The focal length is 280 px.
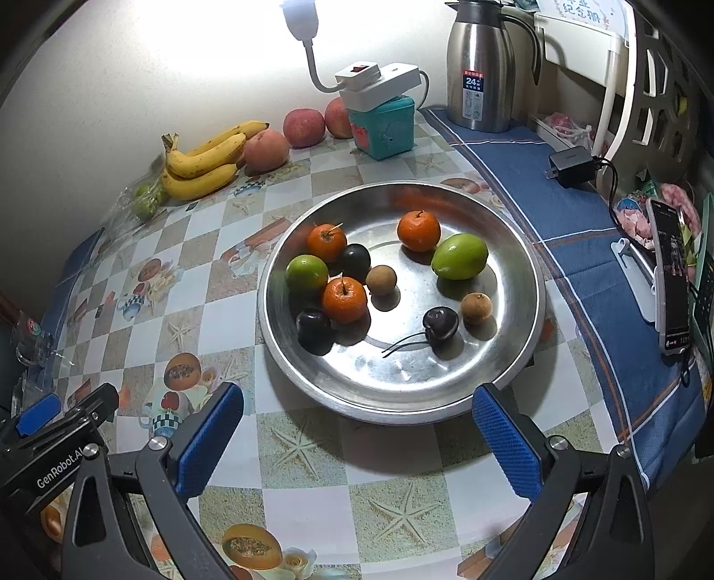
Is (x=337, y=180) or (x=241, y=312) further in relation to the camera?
(x=337, y=180)

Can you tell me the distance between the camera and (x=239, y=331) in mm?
241

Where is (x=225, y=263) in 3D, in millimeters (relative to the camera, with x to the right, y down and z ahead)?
(-152, -50, 290)

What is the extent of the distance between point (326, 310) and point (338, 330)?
0.024m

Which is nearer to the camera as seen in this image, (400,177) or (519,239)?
(519,239)

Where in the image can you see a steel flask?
(480, 71)

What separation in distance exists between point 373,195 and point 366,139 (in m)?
0.130

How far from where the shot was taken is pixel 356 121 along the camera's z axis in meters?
0.319

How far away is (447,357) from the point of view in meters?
0.198

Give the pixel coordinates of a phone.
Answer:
(672,276)

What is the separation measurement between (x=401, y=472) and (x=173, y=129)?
0.672 meters

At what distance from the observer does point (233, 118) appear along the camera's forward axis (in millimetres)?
401

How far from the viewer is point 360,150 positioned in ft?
1.226

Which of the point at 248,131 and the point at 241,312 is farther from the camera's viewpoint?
the point at 248,131

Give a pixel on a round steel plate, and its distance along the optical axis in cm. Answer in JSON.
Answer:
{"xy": [512, 249], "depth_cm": 21.0}

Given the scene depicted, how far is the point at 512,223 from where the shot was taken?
0.700 ft

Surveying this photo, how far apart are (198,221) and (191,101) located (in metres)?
0.290

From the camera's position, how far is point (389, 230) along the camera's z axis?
272mm

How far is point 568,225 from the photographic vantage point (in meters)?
0.243

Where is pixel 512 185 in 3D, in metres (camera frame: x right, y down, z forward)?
(0.204, -0.157, 0.288)
